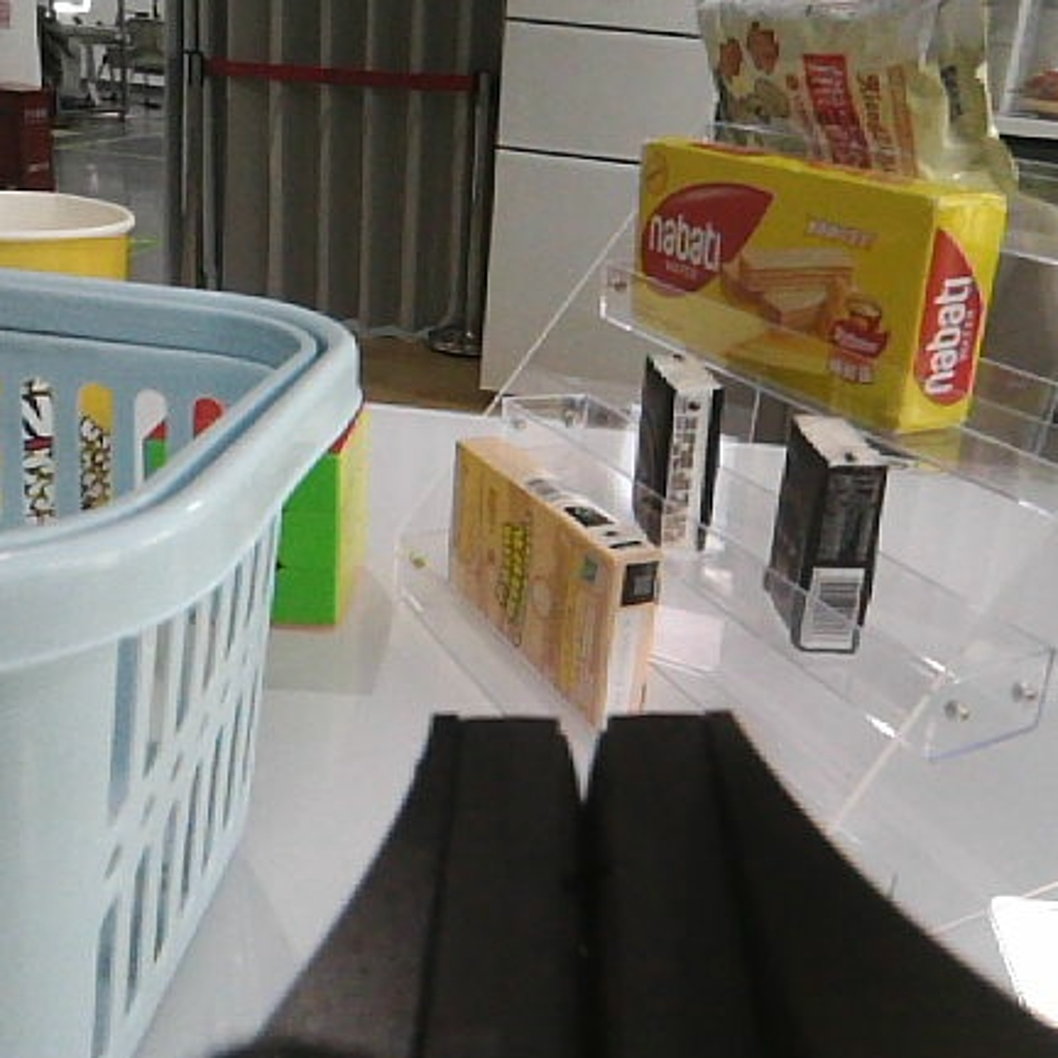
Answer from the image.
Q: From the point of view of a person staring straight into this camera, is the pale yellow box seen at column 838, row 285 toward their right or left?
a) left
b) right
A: a
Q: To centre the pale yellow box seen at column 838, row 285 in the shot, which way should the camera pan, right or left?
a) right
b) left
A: a
